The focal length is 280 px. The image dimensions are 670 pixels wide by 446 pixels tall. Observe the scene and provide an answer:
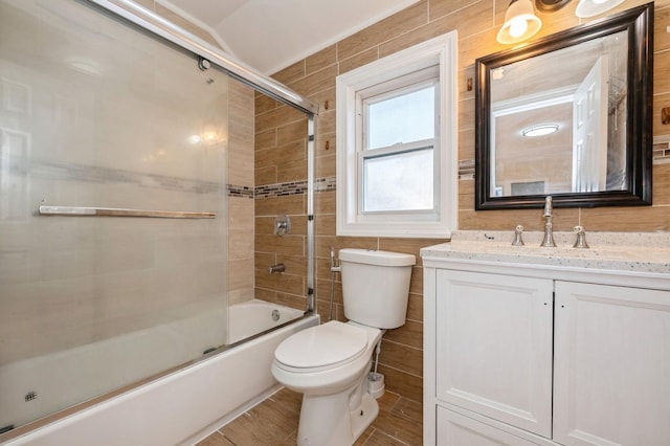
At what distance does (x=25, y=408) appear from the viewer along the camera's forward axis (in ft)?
3.43

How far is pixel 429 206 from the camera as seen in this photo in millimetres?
1601

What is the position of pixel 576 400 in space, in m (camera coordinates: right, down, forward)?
(0.69, 0.51, 0.79)

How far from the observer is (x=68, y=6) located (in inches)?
51.7

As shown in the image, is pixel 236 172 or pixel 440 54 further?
pixel 236 172

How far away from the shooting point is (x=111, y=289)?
4.87ft

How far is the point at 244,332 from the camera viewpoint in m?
1.86

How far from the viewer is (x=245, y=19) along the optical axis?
1.89 m

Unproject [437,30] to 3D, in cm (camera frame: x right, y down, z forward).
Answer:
(54, -101, 146)

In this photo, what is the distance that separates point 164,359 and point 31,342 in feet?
1.84

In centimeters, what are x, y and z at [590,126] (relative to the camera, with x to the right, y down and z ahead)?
(102, -39, 111)

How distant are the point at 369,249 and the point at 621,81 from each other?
1288 millimetres

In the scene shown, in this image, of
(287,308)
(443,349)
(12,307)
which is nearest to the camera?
(443,349)

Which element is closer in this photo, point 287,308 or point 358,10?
point 358,10

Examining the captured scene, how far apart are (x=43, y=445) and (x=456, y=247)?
5.15 feet

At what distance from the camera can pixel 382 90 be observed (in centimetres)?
177

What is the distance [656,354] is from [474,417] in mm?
530

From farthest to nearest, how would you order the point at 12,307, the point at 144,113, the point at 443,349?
the point at 144,113
the point at 12,307
the point at 443,349

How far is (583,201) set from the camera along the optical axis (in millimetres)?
1103

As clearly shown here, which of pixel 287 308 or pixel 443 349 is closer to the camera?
pixel 443 349

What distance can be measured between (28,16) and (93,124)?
18.2 inches

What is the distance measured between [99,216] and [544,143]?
7.08 ft

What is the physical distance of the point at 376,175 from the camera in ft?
5.97
